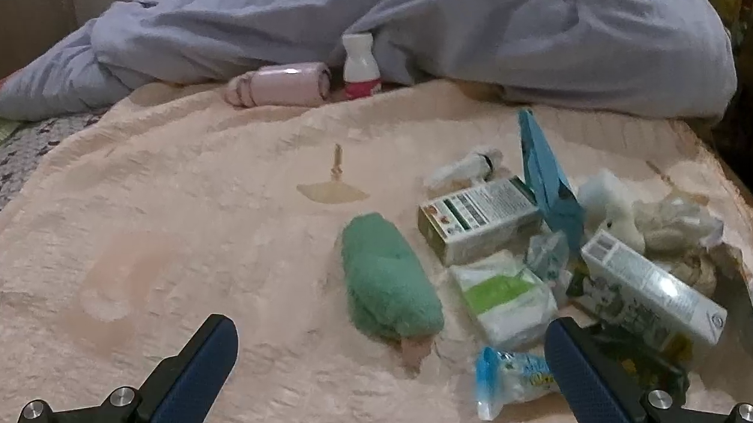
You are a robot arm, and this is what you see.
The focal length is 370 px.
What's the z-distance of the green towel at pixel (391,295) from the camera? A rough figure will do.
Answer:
22 cm
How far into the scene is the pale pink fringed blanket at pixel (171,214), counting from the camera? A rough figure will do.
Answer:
34 cm
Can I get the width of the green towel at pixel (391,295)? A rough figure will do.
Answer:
5 cm
